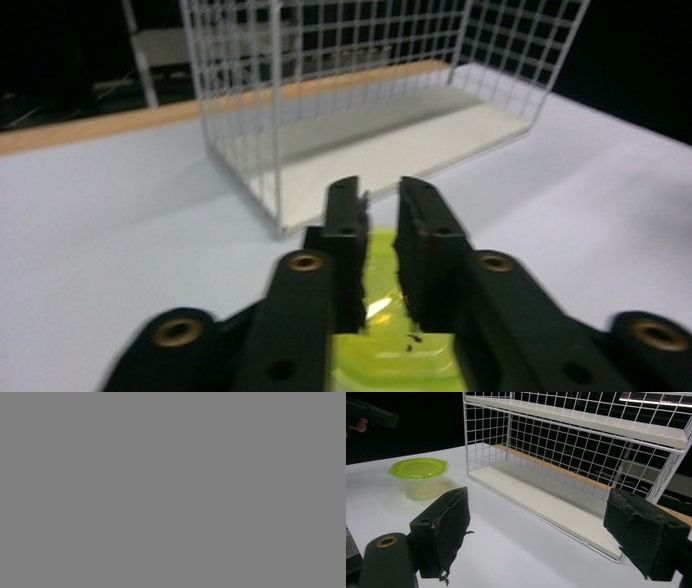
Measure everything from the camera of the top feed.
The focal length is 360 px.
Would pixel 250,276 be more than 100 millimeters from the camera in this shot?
yes
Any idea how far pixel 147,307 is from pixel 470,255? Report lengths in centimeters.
23.5 centimeters
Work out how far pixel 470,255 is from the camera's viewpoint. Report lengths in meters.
0.073 meters
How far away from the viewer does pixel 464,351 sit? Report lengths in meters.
0.072 meters
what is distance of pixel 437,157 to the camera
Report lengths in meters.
0.396 meters
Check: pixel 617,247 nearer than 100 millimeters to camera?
no
